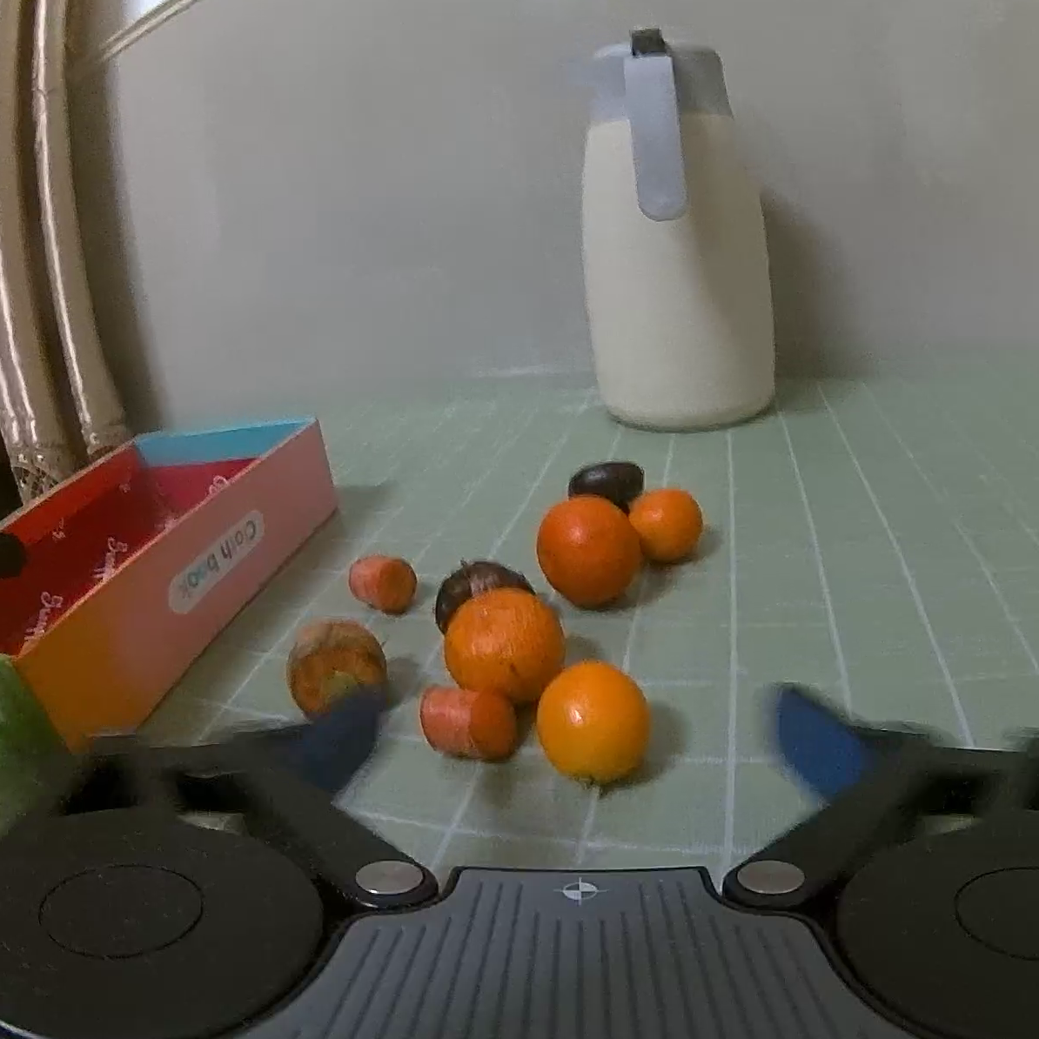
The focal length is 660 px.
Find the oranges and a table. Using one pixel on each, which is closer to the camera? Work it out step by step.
Oranges: at (593, 720), depth: about 16.4 cm
Table: at (974, 559), depth: about 24.4 cm
Depths: 16.4 < 24.4
Closer to the camera: oranges
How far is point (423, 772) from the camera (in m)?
0.18
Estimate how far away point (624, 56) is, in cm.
32.2
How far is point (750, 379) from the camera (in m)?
0.41
